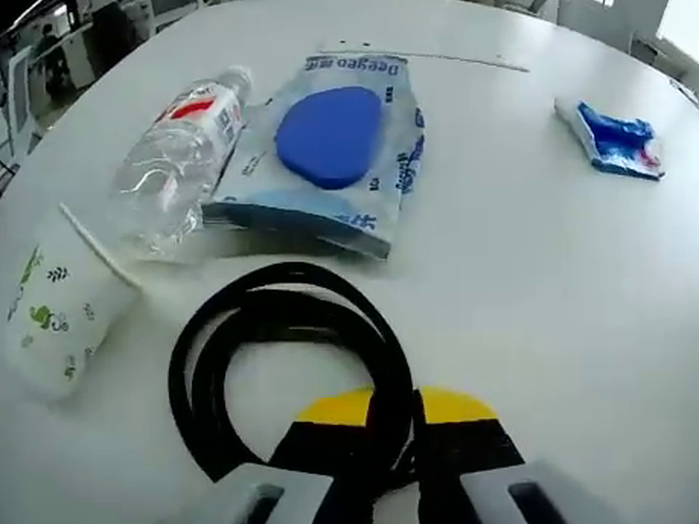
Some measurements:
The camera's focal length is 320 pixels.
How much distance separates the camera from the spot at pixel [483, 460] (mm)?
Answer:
Estimated at 65 mm.
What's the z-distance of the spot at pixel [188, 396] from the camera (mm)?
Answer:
Looks like 127 mm.
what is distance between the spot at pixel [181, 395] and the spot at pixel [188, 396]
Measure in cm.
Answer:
approx 0.3 cm
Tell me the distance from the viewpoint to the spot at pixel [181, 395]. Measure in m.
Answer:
The camera is 0.125 m from the spot at pixel [181, 395].
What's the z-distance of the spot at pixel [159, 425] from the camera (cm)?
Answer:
Approximately 12.0 cm.
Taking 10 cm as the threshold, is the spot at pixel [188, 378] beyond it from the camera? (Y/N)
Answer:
Y
